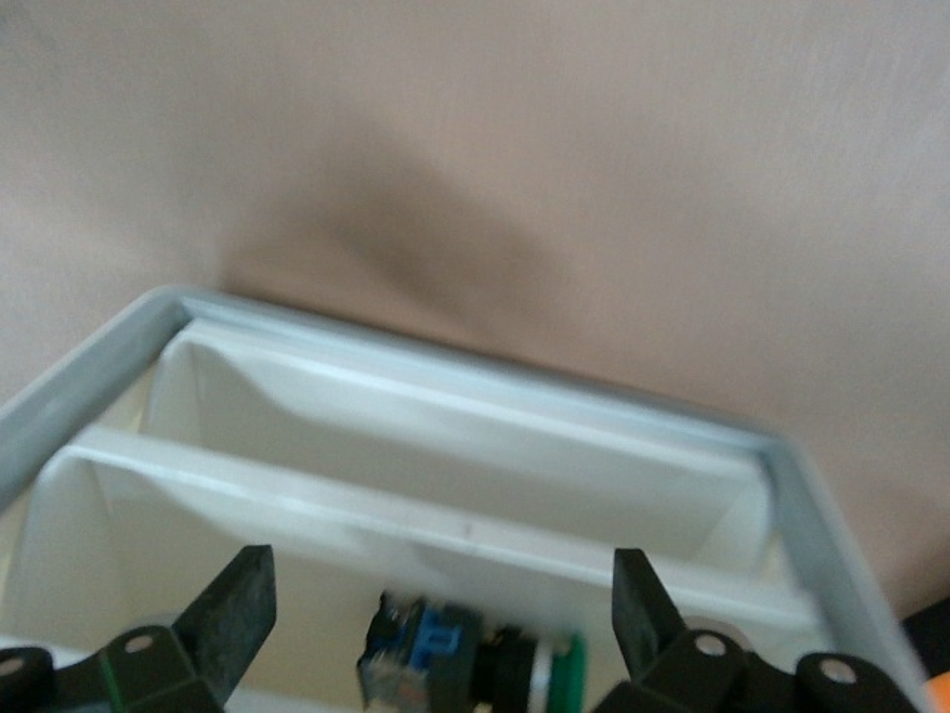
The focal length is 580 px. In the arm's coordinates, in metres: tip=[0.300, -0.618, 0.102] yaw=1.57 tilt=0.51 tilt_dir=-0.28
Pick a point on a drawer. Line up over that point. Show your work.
Drawer: pixel (446, 446)
Where the gripper would land: (455, 527)
Offset right in the image ~ -0.017 m
Offset up in the image ~ -0.026 m (measured in the arm's xy plane; from this camera angle, the point appears above the landing spot)
Image right, in the arm's axes = (cos(yaw), sin(yaw)) = (cos(1.57), sin(1.57)) = (0.001, 1.000)
Image up, in the arm's axes = (-sin(yaw), cos(yaw)) = (-1.000, 0.001)
Move = offset right * image right + offset up * image up = -0.017 * (0.001, 1.000) + (-0.026) * (-1.000, 0.001) = (0.026, -0.017) m
Target = tip + move = (0.300, -0.618) + (0.026, -0.017) = (0.326, -0.635) m
Distance to move = sqrt(0.026**2 + (-0.017)**2) = 0.031 m
Lined up before the move (within 0.02 m)? 0.031 >= 0.02, so no
